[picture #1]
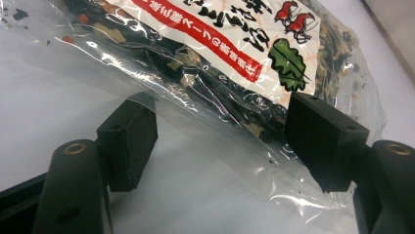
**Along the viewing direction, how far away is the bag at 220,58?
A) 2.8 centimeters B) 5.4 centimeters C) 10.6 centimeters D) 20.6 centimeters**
C

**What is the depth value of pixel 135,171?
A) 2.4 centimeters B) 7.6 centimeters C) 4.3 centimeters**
B

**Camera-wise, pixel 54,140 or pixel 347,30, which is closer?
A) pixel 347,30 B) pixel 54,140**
B

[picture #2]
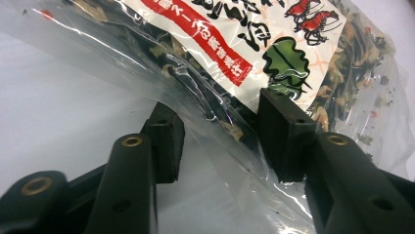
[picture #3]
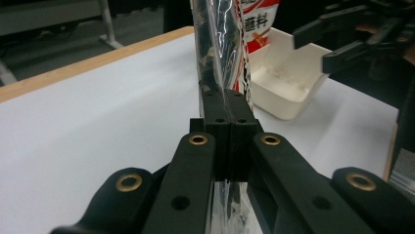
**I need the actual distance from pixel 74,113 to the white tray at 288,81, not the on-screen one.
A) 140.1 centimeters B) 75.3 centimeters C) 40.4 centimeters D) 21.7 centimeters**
C

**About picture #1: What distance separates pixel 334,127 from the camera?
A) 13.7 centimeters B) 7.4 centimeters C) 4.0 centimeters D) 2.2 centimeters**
B

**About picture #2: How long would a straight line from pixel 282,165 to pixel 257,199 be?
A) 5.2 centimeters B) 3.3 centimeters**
B

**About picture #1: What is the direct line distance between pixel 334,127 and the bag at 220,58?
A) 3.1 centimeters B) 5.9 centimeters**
B

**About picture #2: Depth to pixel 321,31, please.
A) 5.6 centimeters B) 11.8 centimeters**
B

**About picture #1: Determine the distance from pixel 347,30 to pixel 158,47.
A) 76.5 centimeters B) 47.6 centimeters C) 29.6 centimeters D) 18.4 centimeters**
D

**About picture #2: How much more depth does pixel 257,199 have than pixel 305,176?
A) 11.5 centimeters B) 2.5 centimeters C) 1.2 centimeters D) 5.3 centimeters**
B

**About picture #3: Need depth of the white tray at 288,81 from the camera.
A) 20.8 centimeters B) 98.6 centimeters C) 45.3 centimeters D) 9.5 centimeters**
C

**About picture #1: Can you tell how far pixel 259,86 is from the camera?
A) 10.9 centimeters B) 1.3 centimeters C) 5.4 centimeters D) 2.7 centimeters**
A

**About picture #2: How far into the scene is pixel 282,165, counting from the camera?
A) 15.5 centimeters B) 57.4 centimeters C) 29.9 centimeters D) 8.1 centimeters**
D

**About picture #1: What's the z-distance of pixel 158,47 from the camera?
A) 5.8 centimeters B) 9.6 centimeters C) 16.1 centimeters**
B

